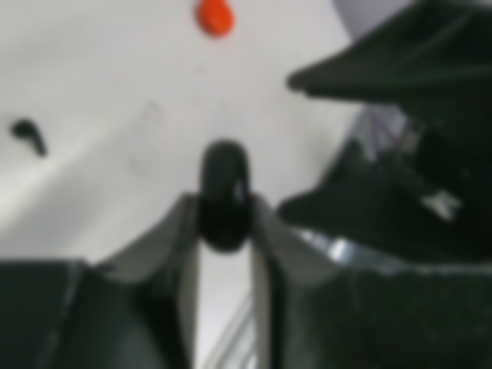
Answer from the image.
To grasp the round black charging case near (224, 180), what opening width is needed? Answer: 1.9 cm
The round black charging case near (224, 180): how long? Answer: 4.6 cm
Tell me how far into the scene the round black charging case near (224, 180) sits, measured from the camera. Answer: 12.9 cm
